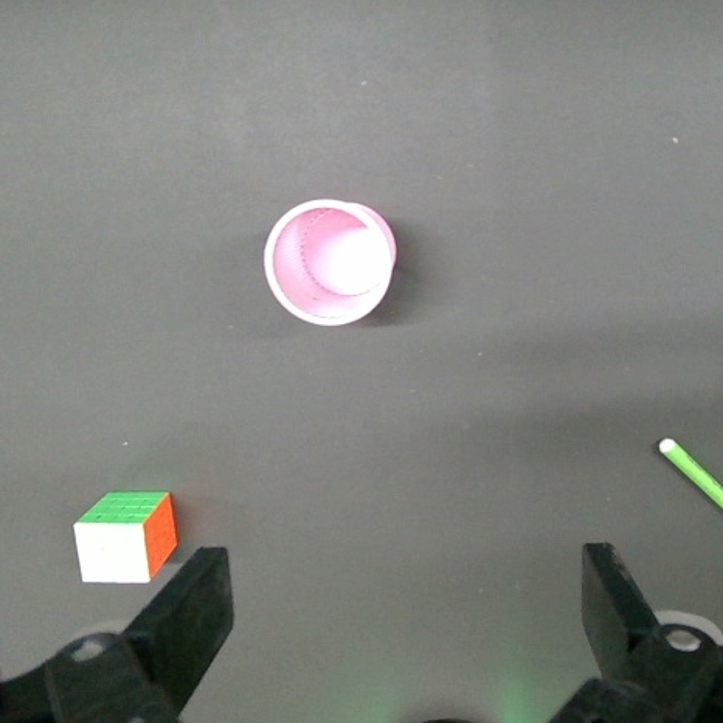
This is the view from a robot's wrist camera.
Am I to the right of the pink cup at <329, 262>, meaning I should slide left? (Y/N) Y.
The pink cup at <329, 262>: how far above or below the gripper axis, as the wrist camera sees it, in centimetres? 11.2 cm up.
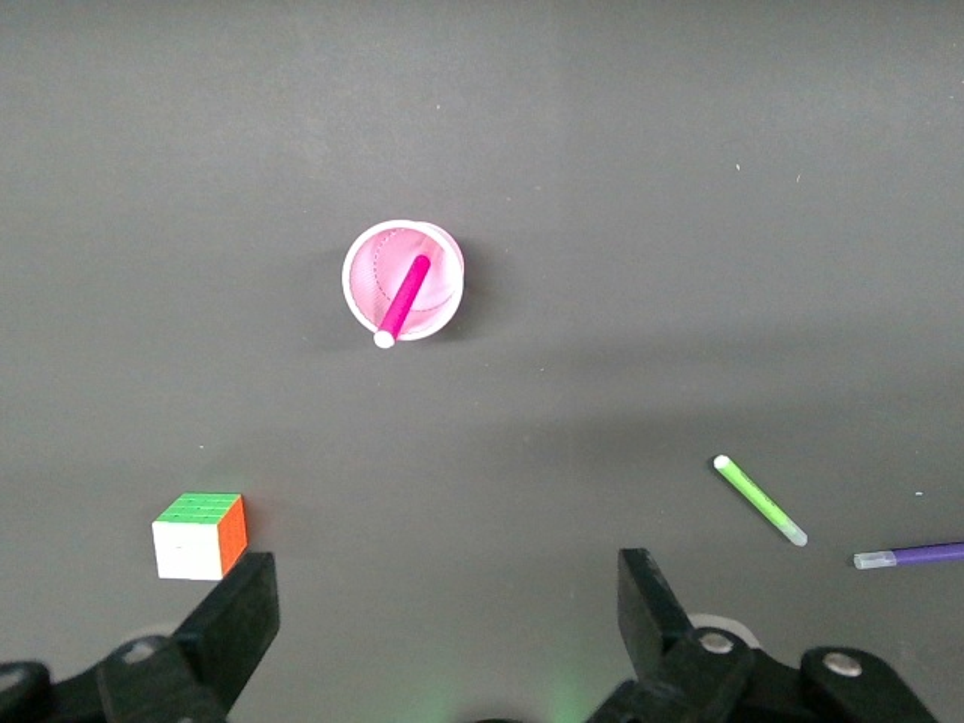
Am I to the right of the cup at <436, 267>, meaning I should slide left? (Y/N) Y.
The cup at <436, 267>: how far above or below the gripper axis, as the wrist camera sees it, in centimetres? 12.0 cm up.
